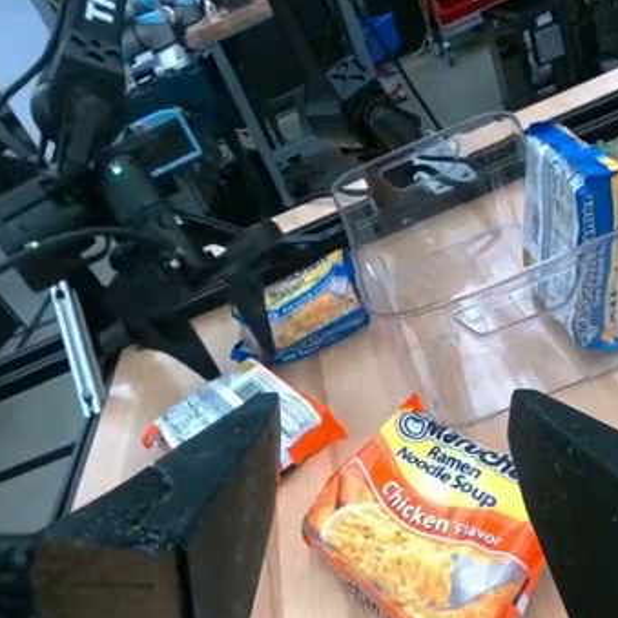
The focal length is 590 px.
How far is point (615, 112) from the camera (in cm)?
61.4
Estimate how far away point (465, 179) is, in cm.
59.2
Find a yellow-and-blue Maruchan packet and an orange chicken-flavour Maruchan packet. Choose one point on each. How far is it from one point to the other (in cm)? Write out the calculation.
Yellow-and-blue Maruchan packet: at (575, 174), depth: about 34.1 cm
Orange chicken-flavour Maruchan packet: at (416, 525), depth: about 30.3 cm
Offset across the image: about 21.3 cm
Depth offset = 34.1 - 30.3 = 3.8 cm
Straight-line distance = sqrt(offset across the image^2 + depth offset^2) = sqrt(21.3^2 + 3.8^2) = 21.6 cm
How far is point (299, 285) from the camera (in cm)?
57.3
